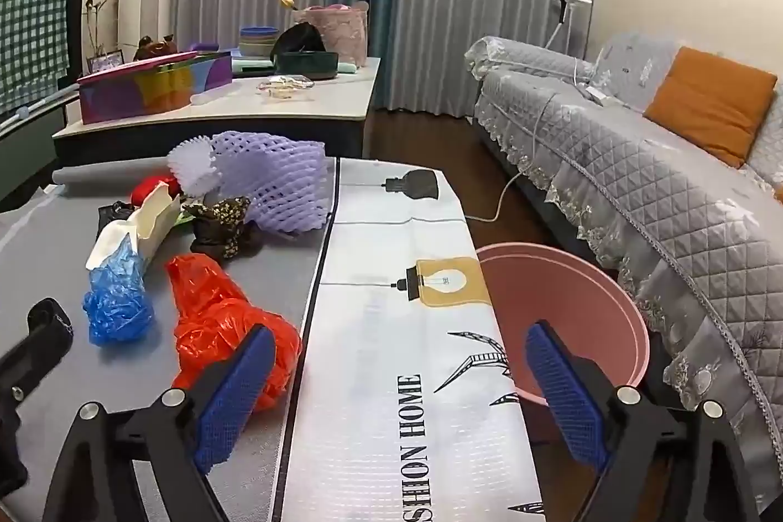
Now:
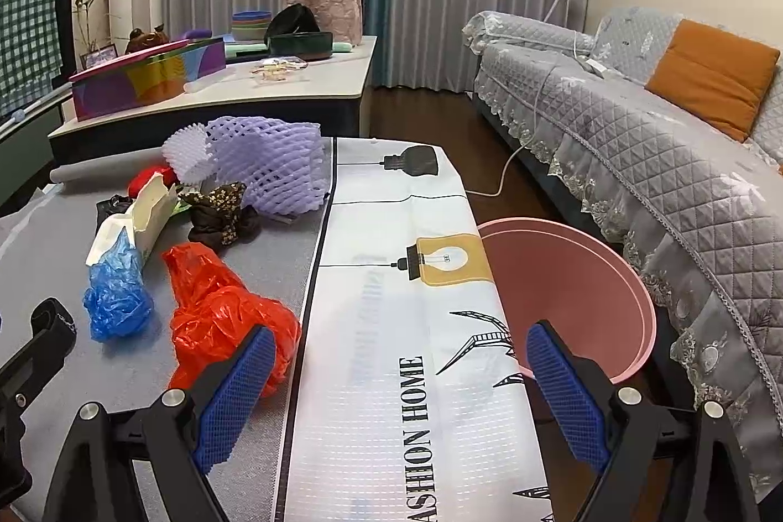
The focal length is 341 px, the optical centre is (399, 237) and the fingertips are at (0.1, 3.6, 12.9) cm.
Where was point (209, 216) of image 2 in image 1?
[212, 229]
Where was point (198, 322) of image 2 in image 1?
[202, 332]
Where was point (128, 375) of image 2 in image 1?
[127, 379]
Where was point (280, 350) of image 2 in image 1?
[282, 363]
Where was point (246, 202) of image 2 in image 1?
[250, 217]
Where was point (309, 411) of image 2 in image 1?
[308, 425]
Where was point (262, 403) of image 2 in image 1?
[262, 415]
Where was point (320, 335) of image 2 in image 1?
[320, 351]
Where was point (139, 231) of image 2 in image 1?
[142, 238]
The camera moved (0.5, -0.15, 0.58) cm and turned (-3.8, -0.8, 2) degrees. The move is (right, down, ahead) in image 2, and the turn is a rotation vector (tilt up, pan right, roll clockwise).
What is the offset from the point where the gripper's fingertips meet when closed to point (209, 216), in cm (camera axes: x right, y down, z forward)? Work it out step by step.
In image 1: (212, 229)
Lens distortion: too large to triangulate
Depth by eye ≈ 27.2 cm
Right of the camera ≈ -17.1 cm
Down from the camera ≈ -1.9 cm
From the fingertips = (right, down, depth) - fingertips = (-17.1, -1.9, 27.2) - (0.1, 3.6, 12.9) = (-17.2, -5.5, 14.3) cm
If I closed now, would that point be between the fingertips? no
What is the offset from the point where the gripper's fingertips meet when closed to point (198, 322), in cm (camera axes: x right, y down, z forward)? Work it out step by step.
In image 1: (202, 332)
Lens distortion: too large to triangulate
Depth by eye ≈ 14.5 cm
Right of the camera ≈ -10.1 cm
Down from the camera ≈ 4.2 cm
From the fingertips = (right, down, depth) - fingertips = (-10.1, 4.2, 14.5) - (0.1, 3.6, 12.9) = (-10.2, 0.6, 1.6) cm
If I closed now, would that point be between the fingertips? no
